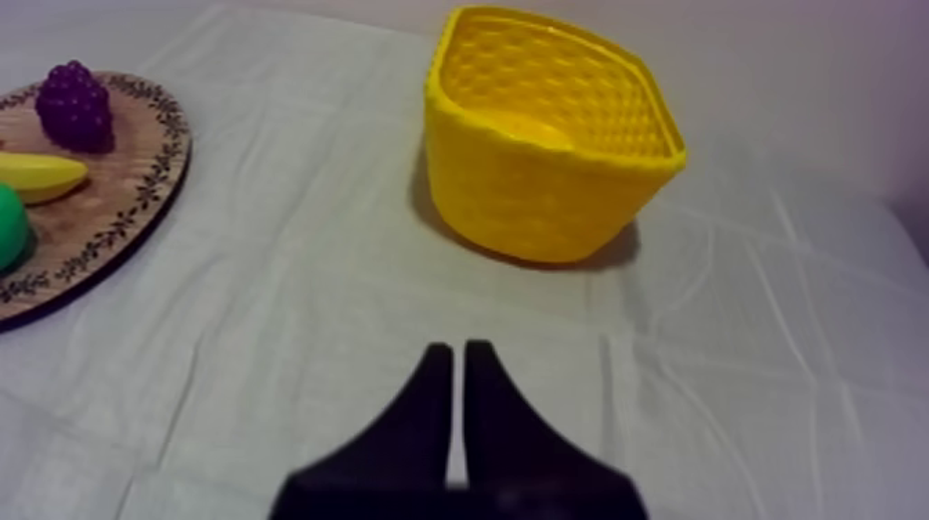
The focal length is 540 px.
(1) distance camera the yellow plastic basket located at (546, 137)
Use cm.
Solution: 49.8 centimeters
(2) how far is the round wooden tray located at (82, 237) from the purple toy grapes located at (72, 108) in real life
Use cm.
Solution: 12.5 centimeters
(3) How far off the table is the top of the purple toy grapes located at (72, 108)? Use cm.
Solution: 4.7 centimeters
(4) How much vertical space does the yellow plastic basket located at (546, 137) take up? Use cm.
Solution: 10.7 centimeters
